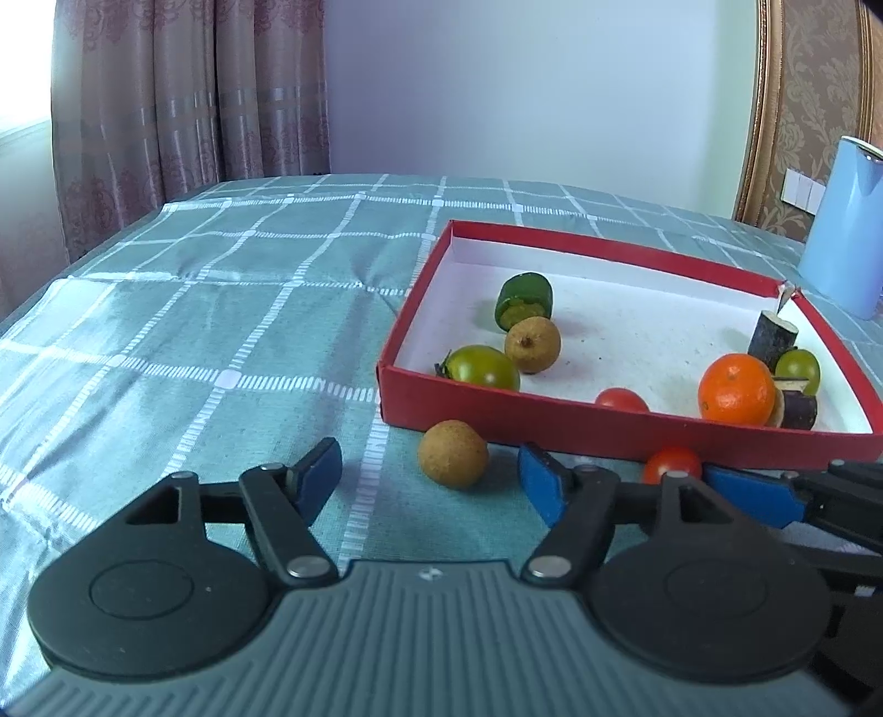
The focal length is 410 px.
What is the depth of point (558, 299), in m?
0.277
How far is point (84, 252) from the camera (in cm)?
54.8
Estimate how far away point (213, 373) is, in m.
0.204
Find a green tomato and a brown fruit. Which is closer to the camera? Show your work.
Green tomato: at (476, 364), depth ≈ 17.1 cm
Brown fruit: at (531, 347), depth ≈ 19.7 cm
Comparison: 17.1 < 19.7
Closer to the camera: green tomato
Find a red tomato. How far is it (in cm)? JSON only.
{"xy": [673, 459], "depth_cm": 14.1}
